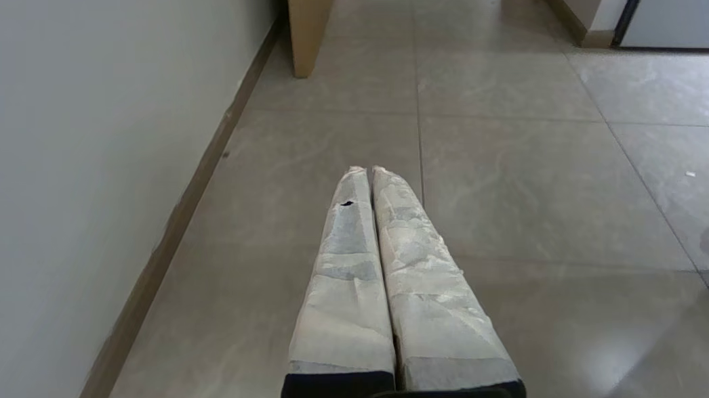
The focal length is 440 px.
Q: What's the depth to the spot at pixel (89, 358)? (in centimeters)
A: 74.0
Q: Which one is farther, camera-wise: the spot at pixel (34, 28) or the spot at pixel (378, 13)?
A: spot at pixel (378, 13)
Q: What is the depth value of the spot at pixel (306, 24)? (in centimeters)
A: 154.4
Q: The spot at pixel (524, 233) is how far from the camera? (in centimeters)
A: 110.3
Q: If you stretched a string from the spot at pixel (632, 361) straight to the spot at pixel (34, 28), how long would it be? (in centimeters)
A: 114.7
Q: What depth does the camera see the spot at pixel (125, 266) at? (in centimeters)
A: 83.9
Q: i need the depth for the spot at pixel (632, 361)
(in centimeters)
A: 86.3
